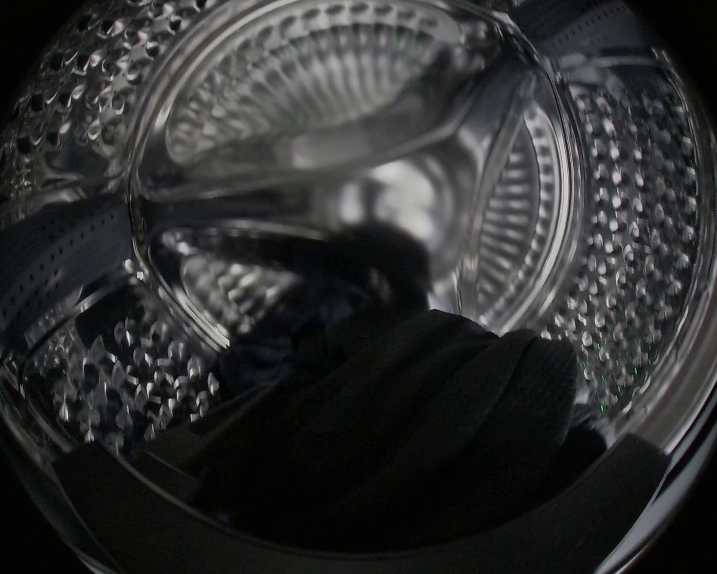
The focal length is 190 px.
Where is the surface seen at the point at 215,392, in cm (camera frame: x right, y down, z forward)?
(-15.5, 11.6, 16.5)

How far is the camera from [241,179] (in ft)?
0.392

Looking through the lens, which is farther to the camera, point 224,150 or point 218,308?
point 218,308

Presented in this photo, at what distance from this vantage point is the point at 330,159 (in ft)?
0.371

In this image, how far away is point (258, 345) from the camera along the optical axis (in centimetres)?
20.6

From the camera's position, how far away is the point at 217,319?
0.638ft

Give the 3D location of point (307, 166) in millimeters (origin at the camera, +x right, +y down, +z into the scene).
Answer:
(-34, -80, 115)

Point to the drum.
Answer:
(634,225)

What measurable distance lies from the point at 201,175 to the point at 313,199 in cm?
10.2

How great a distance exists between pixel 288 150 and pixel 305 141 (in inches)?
0.54

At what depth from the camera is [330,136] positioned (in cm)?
10.8

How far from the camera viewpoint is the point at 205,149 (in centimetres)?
11.1

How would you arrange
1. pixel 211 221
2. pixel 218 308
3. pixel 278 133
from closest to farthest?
1. pixel 278 133
2. pixel 211 221
3. pixel 218 308

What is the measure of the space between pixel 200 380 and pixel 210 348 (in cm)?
4.5

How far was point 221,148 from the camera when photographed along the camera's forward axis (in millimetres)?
111

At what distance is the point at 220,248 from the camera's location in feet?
0.495

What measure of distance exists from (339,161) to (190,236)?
15.0 centimetres
